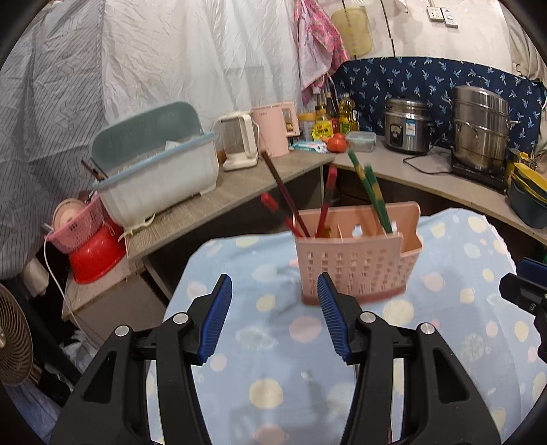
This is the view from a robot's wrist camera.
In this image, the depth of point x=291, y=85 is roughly 101 centimetres.
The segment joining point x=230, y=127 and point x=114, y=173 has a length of 49 centimetres.
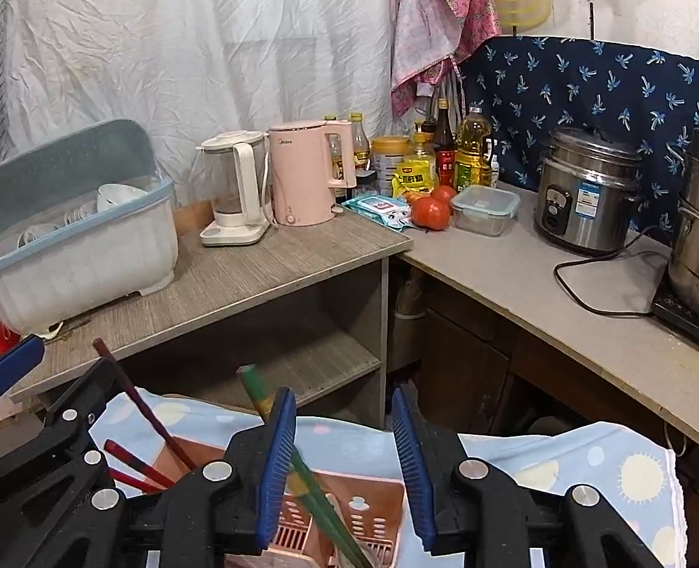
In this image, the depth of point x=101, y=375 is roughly 15 centimetres.
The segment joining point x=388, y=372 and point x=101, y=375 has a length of 98 centimetres.
